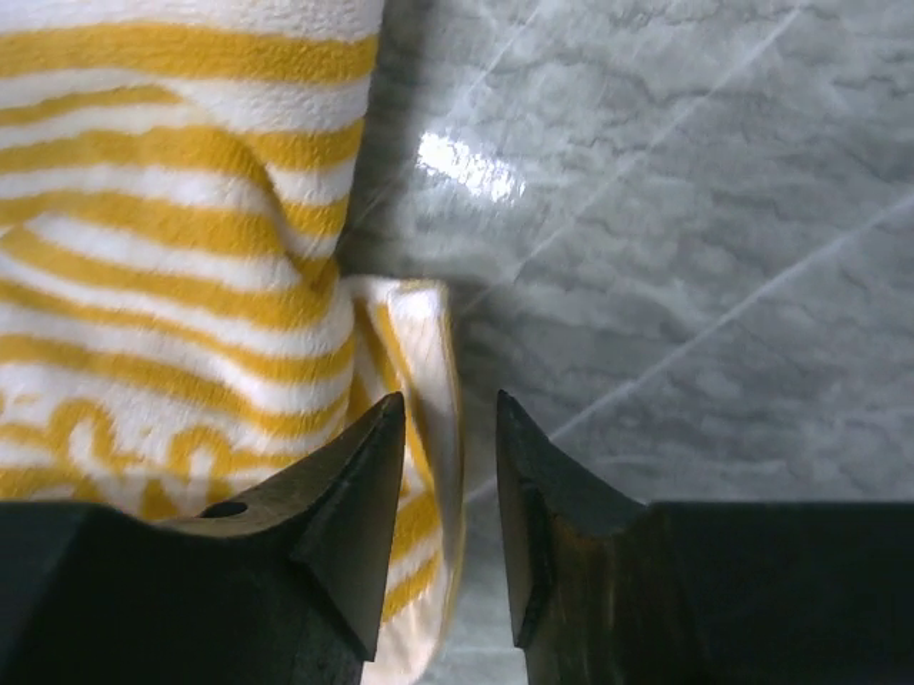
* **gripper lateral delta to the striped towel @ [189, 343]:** 64 millimeters to the left
